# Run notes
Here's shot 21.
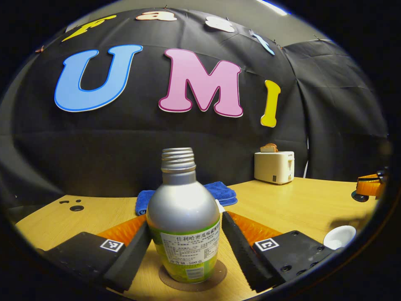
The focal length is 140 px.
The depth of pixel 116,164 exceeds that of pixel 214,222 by 11 inches.
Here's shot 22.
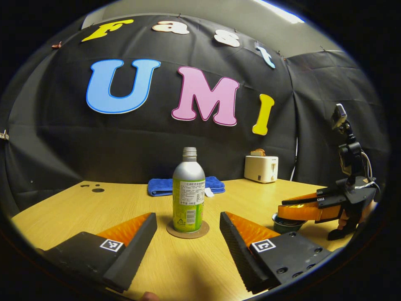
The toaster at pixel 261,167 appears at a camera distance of 27 inches.
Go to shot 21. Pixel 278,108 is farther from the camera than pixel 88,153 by 8 inches.
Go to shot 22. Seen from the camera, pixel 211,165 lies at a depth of 27 inches.
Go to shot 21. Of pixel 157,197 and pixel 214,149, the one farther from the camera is pixel 214,149.
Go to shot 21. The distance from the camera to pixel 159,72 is 17 inches.
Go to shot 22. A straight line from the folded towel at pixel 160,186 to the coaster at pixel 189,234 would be 11 inches long.
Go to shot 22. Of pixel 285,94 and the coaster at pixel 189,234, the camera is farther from pixel 285,94.
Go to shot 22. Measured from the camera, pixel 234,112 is 27 inches away.
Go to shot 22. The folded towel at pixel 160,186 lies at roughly 18 inches from the camera.
